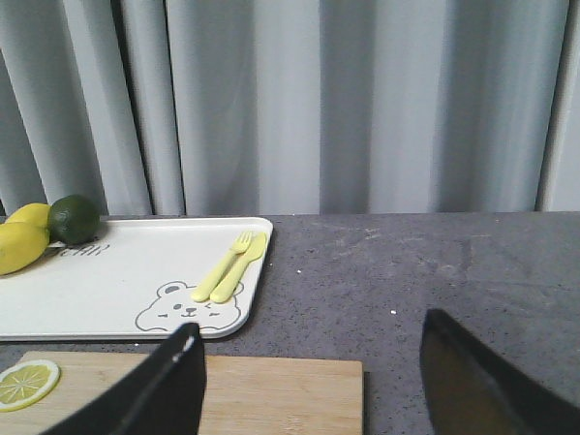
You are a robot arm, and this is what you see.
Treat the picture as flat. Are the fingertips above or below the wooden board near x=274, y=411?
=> Above.
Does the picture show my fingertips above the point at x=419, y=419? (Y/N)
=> Y.
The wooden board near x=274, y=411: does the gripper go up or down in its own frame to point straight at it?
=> Down.
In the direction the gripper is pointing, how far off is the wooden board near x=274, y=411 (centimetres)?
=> Roughly 20.6cm.
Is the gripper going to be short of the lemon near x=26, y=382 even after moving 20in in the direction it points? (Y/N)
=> N.
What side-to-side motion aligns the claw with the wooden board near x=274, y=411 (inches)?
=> Left by 1.2in.
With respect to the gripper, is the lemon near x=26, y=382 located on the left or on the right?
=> Left.
